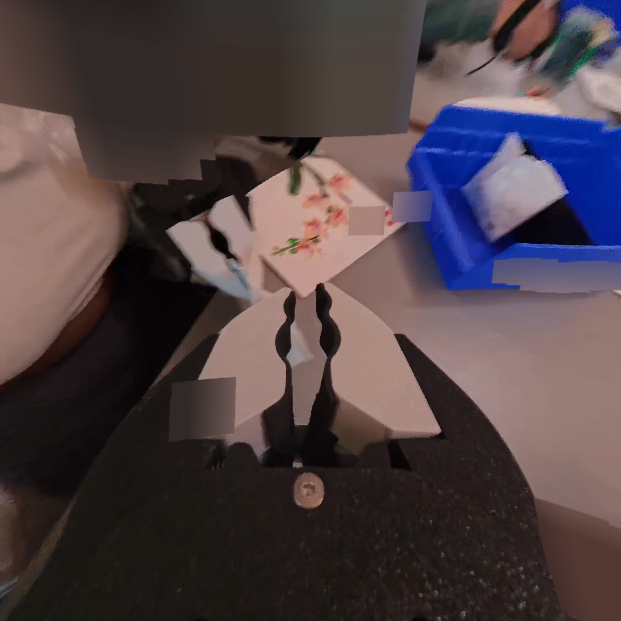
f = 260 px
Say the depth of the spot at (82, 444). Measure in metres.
0.283 m.
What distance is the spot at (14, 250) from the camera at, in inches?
7.1 in.
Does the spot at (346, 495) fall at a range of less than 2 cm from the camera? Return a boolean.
False
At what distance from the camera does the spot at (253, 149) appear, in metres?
0.418 m.
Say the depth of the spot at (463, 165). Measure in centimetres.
37.9 cm.
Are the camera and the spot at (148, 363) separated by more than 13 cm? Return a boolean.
True
